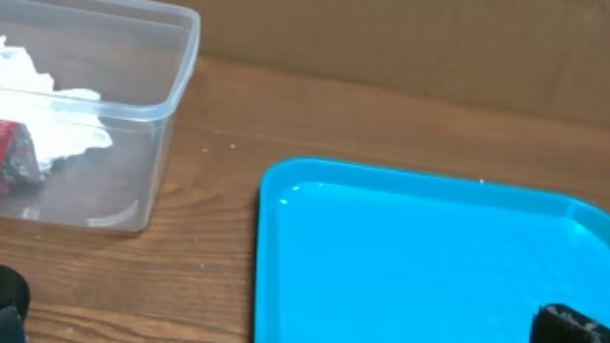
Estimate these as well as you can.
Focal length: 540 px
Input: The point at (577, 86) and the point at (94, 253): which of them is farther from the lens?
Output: The point at (577, 86), I'd say.
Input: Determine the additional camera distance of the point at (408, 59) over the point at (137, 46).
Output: I'd say 181 millimeters.
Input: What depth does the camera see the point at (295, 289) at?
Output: Around 334 millimeters.
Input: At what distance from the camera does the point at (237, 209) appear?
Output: Roughly 391 millimeters from the viewpoint.
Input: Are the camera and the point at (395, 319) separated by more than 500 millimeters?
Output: no
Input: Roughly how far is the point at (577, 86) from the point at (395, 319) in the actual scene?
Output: approx 448 millimeters
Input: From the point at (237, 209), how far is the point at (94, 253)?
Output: That's roughly 106 millimeters.
